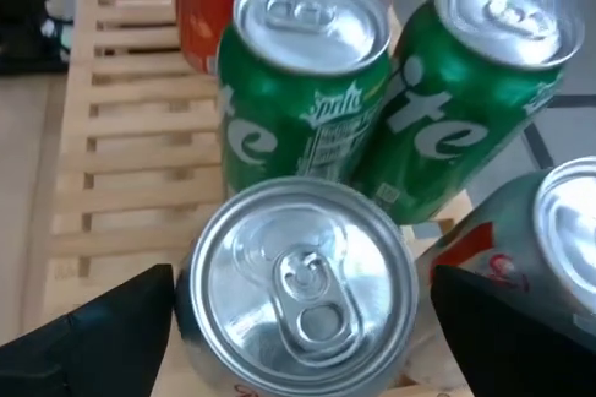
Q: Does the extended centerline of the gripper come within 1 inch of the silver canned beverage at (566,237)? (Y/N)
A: N
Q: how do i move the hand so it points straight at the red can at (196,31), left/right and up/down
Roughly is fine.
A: 2 inches to the left; 3 inches up
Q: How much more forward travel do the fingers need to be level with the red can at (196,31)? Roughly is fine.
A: 7 inches
